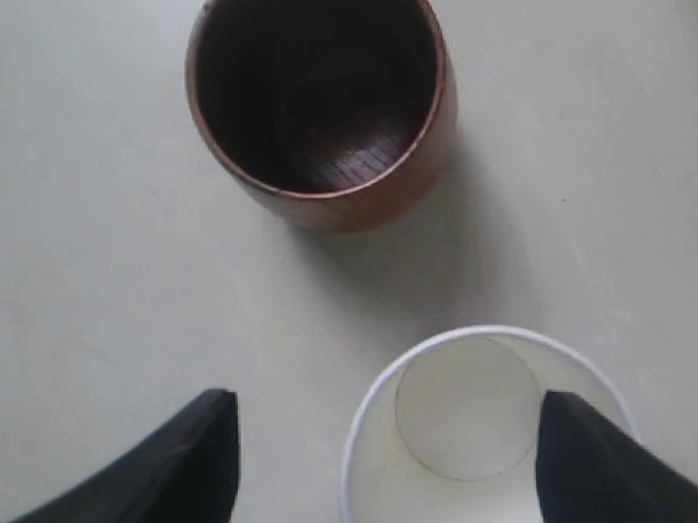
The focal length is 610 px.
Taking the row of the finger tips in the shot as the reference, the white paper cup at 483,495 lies below it.
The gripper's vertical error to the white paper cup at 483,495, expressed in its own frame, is 0.074 meters down.
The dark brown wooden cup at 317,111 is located 0.131 meters from the end effector's fingertips.
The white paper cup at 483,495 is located 0.106 meters from the end effector's fingertips.
